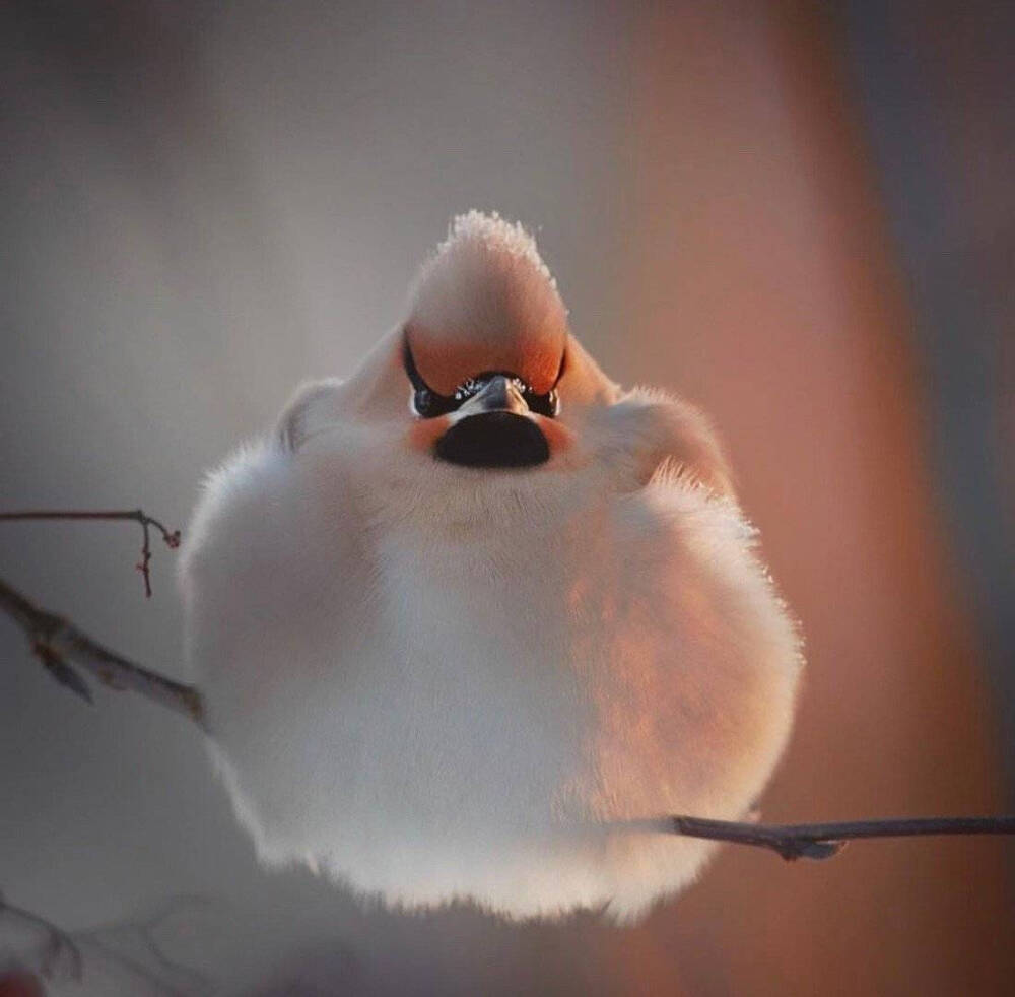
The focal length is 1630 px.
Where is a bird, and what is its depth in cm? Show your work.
Position in the image: (488, 616)
Opposite edges: (422, 266), (559, 916)
Size in pixels = √((559 − 422)² + (916 − 266)²) = 664 px
True size ≈ 11.5 cm
Depth = focal length × true size / size in pixels = 1630 × 11.5 / 664 = 28.2 cm
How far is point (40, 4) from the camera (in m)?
0.287
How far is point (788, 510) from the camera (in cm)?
31.9
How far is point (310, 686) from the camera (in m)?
0.277
